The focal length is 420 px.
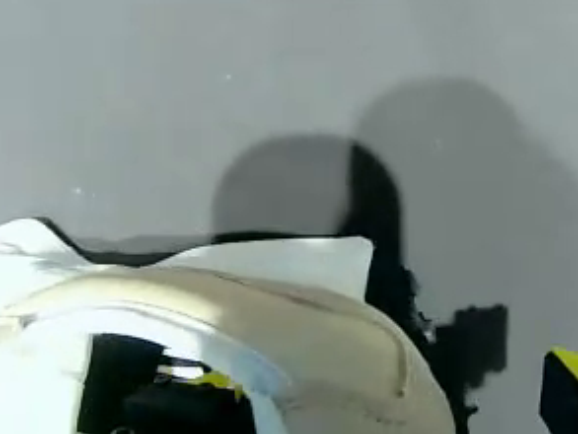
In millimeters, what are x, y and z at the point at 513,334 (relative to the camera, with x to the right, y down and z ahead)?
(86, 48, 144)

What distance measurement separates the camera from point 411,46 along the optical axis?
0.151 metres

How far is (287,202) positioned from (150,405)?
0.094m

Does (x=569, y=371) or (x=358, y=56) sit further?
(x=358, y=56)

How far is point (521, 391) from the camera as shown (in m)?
0.143

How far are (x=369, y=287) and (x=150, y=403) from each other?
95 mm

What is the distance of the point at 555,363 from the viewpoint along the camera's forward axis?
0.281ft

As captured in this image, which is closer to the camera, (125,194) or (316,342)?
(316,342)

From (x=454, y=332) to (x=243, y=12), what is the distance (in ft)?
0.512

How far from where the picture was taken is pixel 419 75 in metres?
0.150

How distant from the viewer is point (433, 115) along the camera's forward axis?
0.490 feet

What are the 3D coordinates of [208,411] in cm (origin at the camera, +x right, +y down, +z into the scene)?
(-2.0, 4.1, 8.4)

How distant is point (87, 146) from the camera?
0.175 m

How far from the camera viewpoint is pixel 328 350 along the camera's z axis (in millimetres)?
81

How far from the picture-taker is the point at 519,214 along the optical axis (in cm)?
14.3

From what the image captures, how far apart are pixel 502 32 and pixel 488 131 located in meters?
0.045

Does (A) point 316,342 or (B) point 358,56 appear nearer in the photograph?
(A) point 316,342
